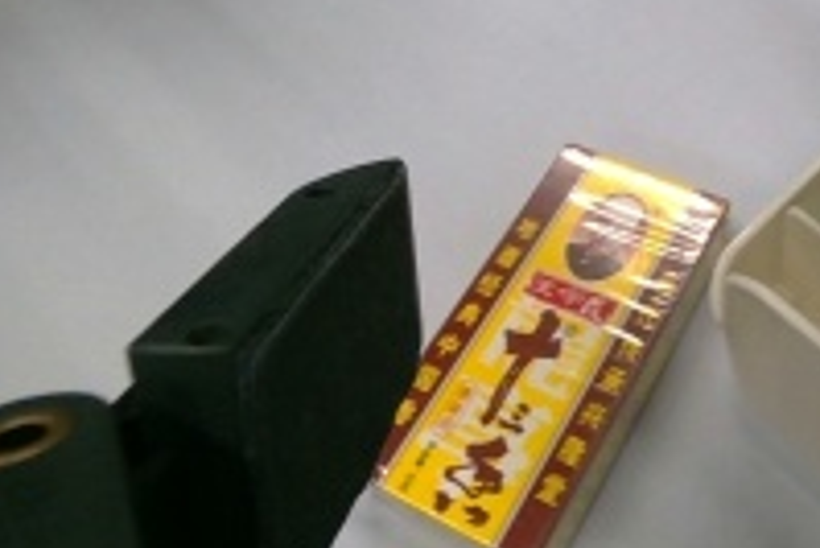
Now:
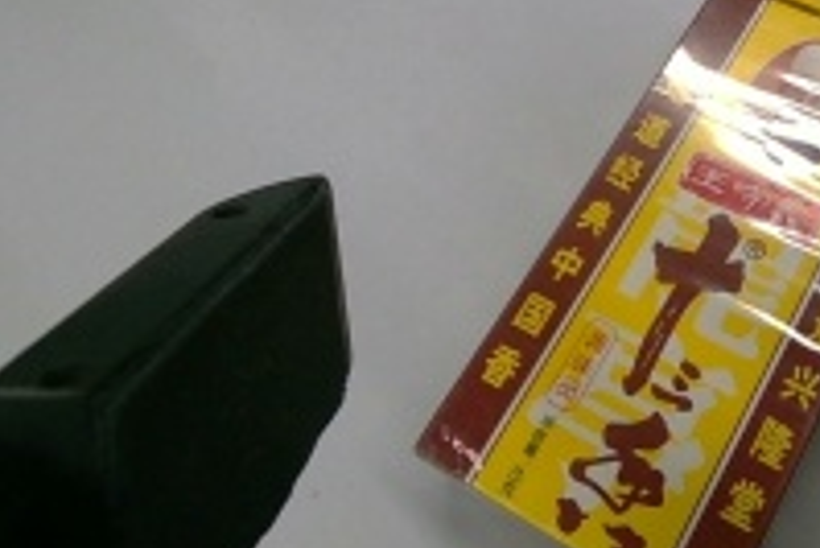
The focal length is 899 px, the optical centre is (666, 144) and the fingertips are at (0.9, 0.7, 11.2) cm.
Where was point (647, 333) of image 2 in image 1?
[497, 387]
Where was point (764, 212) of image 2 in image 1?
[577, 307]
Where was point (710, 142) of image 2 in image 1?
[546, 263]
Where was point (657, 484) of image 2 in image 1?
[498, 479]
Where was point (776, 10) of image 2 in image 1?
[594, 173]
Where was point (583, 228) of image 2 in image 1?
[460, 322]
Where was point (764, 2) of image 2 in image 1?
[587, 167]
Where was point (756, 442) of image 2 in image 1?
[562, 450]
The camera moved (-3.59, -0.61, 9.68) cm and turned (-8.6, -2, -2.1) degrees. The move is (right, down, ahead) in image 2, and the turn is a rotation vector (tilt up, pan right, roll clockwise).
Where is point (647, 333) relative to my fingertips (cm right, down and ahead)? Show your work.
In image 1: (497, 387)
Lens distortion: small
Corrected for the turn = (497, 387) rotated by (8.6, 2, 2.1) degrees = (528, 240)
Disparity in x = 528 - 647 = -119 px
Pixels from centre = 528 - 666 = -138 px
Depth = (focal length × move right - pixels from centre × move ahead) / disparity = (899 × (-3.59) - (-138) × 9.68) / (-119) = (-3227.41 - (-1335.84)) / (-119) = -1891.57 / (-119) = 15.9 cm
Right of the camera = (x - centre x) × depth / focal length = (647 - 666) × 15.9 / 899 = -0.3 cm
Down from the camera = (y - centre y) × depth / focal length = (333 - 144) × 15.9 / 899 = 3.3 cm
From the fingertips = (right, down, depth) - fingertips = (-0.3, 3.3, 15.9) - (0.9, 0.7, 11.2) = (-1.2, 2.6, 4.7) cm
Between the fingers? no
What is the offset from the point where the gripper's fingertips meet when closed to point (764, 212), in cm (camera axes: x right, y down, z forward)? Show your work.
In image 1: (577, 307)
Lens distortion: small
Corrected for the turn = (577, 307) rotated by (8.6, 2, 2.1) degrees = (606, 167)
Disparity in x = 606 - 764 = -158 px
Pixels from centre = 606 - 666 = -60 px
Depth = (focal length × move right - pixels from centre × move ahead) / disparity = (899 × (-3.59) - (-60) × 9.68) / (-158) = (-3227.41 - (-580.8)) / (-158) = -2646.61 / (-158) = 16.8 cm
Right of the camera = (x - centre x) × depth / focal length = (764 - 666) × 16.8 / 899 = 1.8 cm
Down from the camera = (y - centre y) × depth / focal length = (212 - 144) × 16.8 / 899 = 1.3 cm
From the fingertips = (right, down, depth) - fingertips = (1.8, 1.3, 16.8) - (0.9, 0.7, 11.2) = (0.9, 0.6, 5.6) cm
Between the fingers? no
